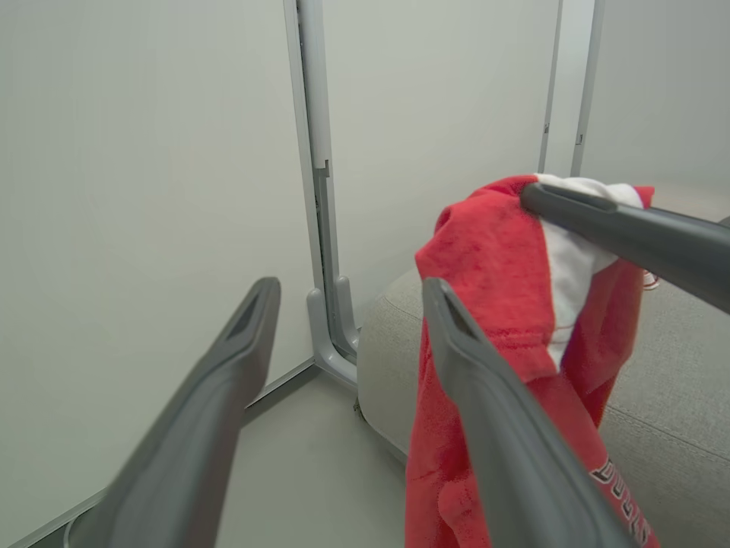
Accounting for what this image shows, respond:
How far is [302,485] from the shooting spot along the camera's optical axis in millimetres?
649

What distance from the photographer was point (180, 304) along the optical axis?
591 mm

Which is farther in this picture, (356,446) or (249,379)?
(356,446)

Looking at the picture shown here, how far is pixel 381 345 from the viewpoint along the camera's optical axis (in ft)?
1.812

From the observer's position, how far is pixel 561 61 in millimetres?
1189

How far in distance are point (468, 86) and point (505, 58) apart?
0.672 ft

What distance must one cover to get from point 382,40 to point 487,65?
42.4 centimetres

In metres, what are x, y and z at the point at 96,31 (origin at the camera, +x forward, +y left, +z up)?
(0.419, 0.324, 0.293)

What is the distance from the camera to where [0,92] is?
0.375m

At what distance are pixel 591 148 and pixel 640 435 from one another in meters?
1.132

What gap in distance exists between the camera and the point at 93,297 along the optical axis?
499mm

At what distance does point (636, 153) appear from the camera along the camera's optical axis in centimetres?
107.3

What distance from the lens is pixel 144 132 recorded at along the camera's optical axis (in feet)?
1.597

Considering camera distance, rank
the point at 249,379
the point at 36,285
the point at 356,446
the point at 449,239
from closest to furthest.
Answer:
1. the point at 249,379
2. the point at 449,239
3. the point at 36,285
4. the point at 356,446

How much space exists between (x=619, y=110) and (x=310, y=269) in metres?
1.042

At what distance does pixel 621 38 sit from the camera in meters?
1.004

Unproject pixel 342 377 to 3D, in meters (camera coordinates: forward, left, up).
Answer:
(0.828, 0.049, -0.231)

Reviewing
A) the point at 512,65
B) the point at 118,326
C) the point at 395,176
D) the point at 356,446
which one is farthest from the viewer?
the point at 512,65

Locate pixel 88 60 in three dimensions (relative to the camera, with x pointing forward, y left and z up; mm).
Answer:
(422, 334, 258)

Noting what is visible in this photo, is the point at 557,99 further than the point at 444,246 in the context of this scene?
Yes

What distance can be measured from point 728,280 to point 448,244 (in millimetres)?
85

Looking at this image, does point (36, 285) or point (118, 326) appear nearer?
point (36, 285)

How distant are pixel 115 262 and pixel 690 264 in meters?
0.599
